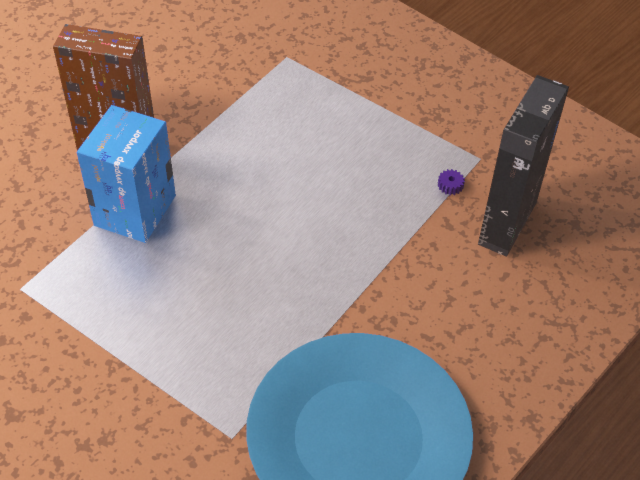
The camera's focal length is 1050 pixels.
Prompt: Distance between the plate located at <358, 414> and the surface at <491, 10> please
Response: 70.1 inches.

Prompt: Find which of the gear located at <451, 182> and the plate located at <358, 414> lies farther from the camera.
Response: The gear.

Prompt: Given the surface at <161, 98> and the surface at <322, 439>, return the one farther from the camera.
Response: The surface at <161, 98>.

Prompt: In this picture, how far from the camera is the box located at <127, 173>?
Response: 42.1 inches.

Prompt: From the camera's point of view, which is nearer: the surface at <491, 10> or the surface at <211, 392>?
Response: The surface at <211, 392>.

